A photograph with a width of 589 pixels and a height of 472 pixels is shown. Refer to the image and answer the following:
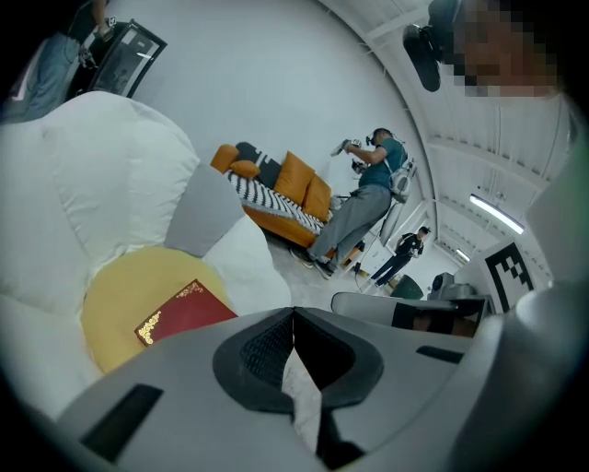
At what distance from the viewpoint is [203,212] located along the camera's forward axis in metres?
0.408

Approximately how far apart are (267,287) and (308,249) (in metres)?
0.912

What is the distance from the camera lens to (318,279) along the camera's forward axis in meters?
1.323

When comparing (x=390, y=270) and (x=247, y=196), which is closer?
(x=247, y=196)

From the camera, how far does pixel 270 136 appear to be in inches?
49.36

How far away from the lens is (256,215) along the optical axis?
99.7 cm

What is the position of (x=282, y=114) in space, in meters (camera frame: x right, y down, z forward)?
(-0.126, -1.281, 1.155)

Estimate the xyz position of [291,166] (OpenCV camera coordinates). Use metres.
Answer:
(-0.031, -0.744, 1.338)

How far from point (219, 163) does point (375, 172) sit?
122.0 cm

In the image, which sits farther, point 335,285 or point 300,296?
point 335,285

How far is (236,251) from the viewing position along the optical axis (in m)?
0.449

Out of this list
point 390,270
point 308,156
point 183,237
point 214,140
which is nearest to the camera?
point 183,237

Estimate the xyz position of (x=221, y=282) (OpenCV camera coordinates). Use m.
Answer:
(-0.221, 0.134, 0.383)

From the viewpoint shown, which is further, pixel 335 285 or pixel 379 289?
pixel 379 289

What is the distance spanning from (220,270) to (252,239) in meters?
0.168

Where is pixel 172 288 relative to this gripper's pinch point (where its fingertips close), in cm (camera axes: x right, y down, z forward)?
(-29.8, 6.5, 14.8)

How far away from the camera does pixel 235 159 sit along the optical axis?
0.947 metres

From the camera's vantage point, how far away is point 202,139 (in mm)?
1056

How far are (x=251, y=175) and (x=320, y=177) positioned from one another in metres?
0.992

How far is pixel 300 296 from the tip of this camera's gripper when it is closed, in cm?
91.0

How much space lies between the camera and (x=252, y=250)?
0.484m

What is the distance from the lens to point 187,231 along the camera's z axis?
0.371m

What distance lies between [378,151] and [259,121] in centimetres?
116.8

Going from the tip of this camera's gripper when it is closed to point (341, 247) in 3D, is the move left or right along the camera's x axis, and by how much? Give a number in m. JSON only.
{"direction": "right", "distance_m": 0.479}

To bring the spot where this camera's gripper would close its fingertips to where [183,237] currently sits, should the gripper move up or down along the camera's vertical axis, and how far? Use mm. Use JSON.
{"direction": "up", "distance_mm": 57}

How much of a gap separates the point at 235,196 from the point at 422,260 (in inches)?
235.61

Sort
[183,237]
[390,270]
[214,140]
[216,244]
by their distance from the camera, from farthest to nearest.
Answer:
[390,270], [214,140], [216,244], [183,237]
